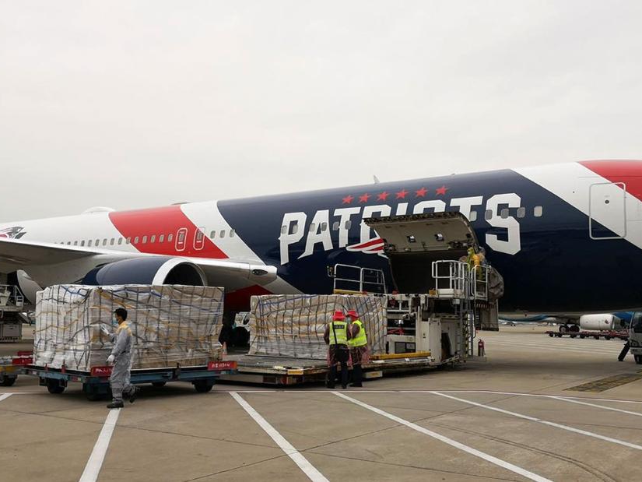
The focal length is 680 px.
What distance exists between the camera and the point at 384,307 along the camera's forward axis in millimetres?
12666

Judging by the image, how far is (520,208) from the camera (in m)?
12.9

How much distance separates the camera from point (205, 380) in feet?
32.1

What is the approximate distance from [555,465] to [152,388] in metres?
6.58

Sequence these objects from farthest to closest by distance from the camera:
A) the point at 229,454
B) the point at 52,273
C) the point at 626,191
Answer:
the point at 52,273 → the point at 626,191 → the point at 229,454

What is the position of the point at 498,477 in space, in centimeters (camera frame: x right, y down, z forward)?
(124, 165, 482)

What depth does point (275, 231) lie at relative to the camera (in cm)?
1570

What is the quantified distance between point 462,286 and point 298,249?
4.01 m

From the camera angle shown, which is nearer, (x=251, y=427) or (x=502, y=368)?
(x=251, y=427)

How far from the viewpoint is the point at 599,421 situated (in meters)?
7.25

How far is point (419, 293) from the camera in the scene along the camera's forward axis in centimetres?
1435

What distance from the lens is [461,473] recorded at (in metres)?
4.95

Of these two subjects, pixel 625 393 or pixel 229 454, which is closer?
pixel 229 454

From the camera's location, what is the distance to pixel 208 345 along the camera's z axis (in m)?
10.0

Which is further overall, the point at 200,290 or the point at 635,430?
the point at 200,290

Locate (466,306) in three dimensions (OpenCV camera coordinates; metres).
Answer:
(2.75, 1.24, 13.06)

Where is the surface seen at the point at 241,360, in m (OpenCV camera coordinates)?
(-1.32, 2.00, 11.36)

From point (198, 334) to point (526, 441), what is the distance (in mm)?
5313

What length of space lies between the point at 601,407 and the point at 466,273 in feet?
15.3

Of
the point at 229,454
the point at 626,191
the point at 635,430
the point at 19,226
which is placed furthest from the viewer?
the point at 19,226

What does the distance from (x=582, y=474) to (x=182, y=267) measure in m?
9.67

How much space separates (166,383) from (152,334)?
5.86 feet

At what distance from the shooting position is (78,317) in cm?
906
